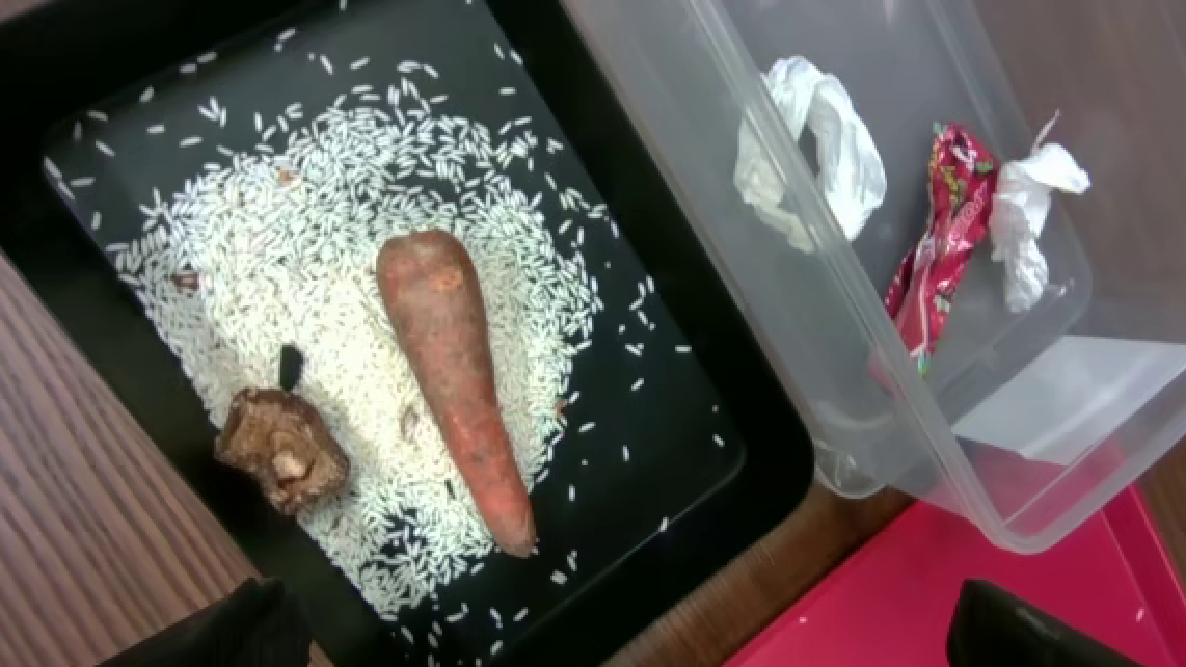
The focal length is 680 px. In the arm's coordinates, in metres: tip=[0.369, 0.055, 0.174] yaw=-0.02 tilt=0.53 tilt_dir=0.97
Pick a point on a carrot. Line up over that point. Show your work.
Carrot: pixel (426, 271)
Where the gripper would land: (493, 459)
Error right in the image ≈ -0.023 m
Error up in the image ≈ 0.066 m
Image right, in the arm's axes = (cos(yaw), sin(yaw)) = (cos(-0.02), sin(-0.02)) = (1.000, -0.020)
Image up, in the arm's axes = (-sin(yaw), cos(yaw)) = (0.020, 1.000)
Move = error right × image right + error up × image up = -0.023 × (1.000, -0.020) + 0.066 × (0.020, 1.000) = (-0.022, 0.066) m
New position = tip + move = (0.369, 0.055) + (-0.022, 0.066) = (0.347, 0.121) m
Distance to move = √((-0.022)² + 0.066²) = 0.070 m
Lined up before the move (within 0.02 m)? 0.070 ≥ 0.02, so no
